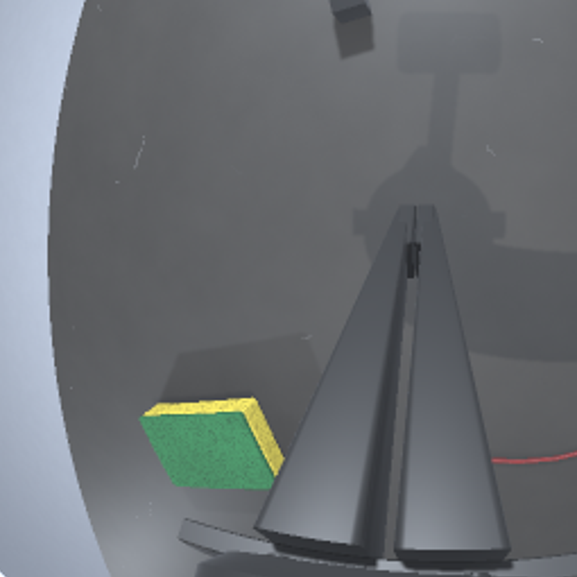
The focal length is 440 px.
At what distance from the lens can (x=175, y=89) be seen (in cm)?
31.4

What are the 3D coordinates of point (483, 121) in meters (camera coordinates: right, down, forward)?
(0.119, -0.101, 0.236)

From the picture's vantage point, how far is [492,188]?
245 mm

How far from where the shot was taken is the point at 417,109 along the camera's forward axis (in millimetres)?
250

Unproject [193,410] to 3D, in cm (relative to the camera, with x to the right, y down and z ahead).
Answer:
(-8.2, 10.3, 35.8)

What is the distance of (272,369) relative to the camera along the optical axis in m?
0.339

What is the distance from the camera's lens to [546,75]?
0.212m

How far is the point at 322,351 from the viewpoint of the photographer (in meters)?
0.318

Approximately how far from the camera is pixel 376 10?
242mm

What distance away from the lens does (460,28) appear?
0.225m

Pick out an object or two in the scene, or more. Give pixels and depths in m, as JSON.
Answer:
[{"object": "sponge", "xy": [213, 444], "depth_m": 0.346}]
